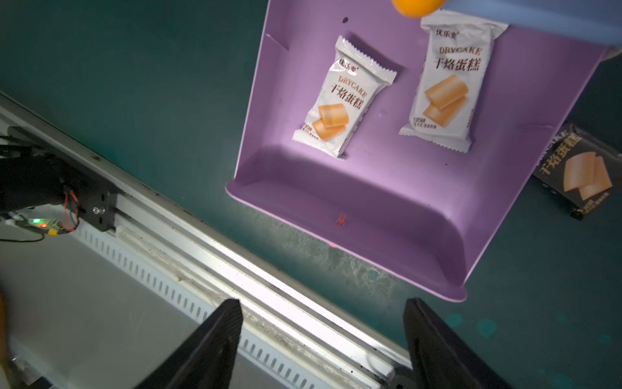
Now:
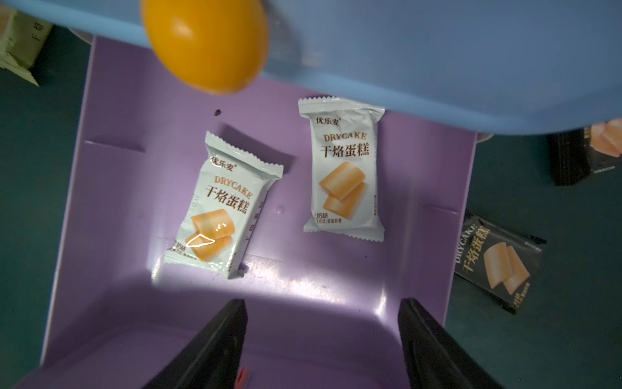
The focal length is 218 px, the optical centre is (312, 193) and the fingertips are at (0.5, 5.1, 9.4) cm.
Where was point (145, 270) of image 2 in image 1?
[277, 143]
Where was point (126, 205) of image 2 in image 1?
[275, 90]
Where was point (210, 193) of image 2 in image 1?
[334, 89]
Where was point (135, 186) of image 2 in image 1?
[281, 77]
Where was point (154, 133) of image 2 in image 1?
[296, 34]
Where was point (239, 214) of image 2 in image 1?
[353, 109]
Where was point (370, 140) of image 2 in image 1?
[483, 56]
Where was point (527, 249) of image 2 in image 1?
[620, 160]
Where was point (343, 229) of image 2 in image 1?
[434, 135]
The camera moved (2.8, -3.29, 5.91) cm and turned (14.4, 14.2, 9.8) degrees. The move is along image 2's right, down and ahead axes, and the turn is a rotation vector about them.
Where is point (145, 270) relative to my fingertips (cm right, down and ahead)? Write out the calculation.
In image 1: (277, 143)
Lens distortion: small
Corrected for the turn = (277, 143) rotated by (-14.4, -14.2, -9.8) degrees = (216, 209)
Shift in x = 216 - 145 = 71 px
Pixels from centre = 216 - 312 = -96 px
Depth = (focal length * move right - pixels from centre * move ahead) / shift = (218 * 2.8 - (-96) * 5.91) / 71 = (610.4 - (-567.36)) / 71 = 1177.76 / 71 = 16.6 cm
Right of the camera: about -12.8 cm
Down from the camera: about 5.5 cm
From the fingertips = (right, down, depth) - fingertips = (-12.8, 5.5, 16.6) - (0.5, 5.1, 9.4) = (-13.3, 0.4, 7.2) cm
Is that point where the fingertips would close? no
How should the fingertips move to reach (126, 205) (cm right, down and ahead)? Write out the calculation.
In image 1: (275, 90)
Lens distortion: small
Corrected for the turn = (275, 90) rotated by (-14.4, -14.2, -9.8) degrees = (208, 158)
Shift in x = 208 - 126 = 82 px
Pixels from centre = 208 - 312 = -104 px
Depth = (focal length * move right - pixels from centre * move ahead) / shift = (218 * 2.8 - (-104) * 5.91) / 82 = (610.4 - (-614.64)) / 82 = 1225.04 / 82 = 14.9 cm
Right of the camera = (x - centre x) * depth / focal length = (126 - 312) * 14.9 / 218 = -12.7 cm
Down from the camera = (y - centre y) * depth / focal length = (205 - 193) * 14.9 / 218 = 0.8 cm
From the fingertips = (right, down, depth) - fingertips = (-12.7, 0.8, 14.9) - (0.5, 5.1, 9.4) = (-13.2, -4.3, 5.5) cm
Is that point where the fingertips would close? no
